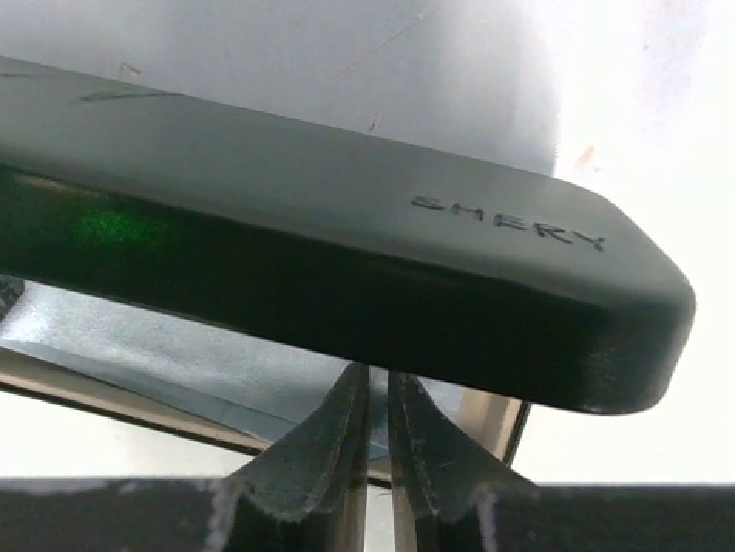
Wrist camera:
lens-to-spot at pixel 318,207 distance (inches) ... 2.6
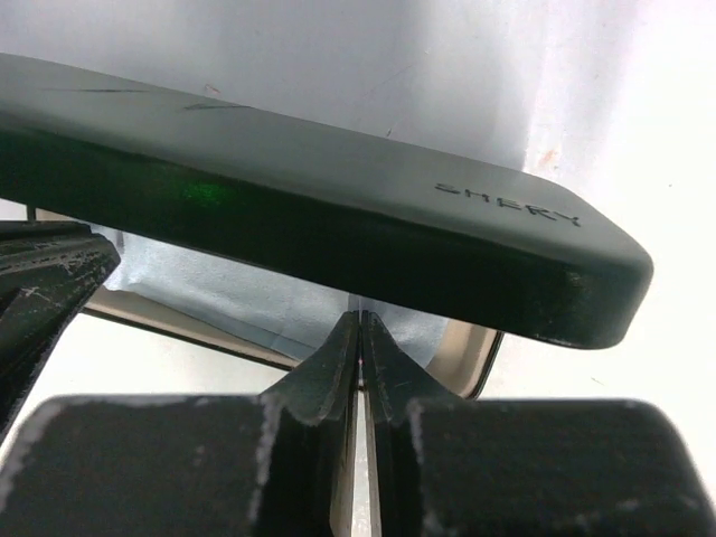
lens-to-spot at pixel 440,267 distance (inches) ... 2.4
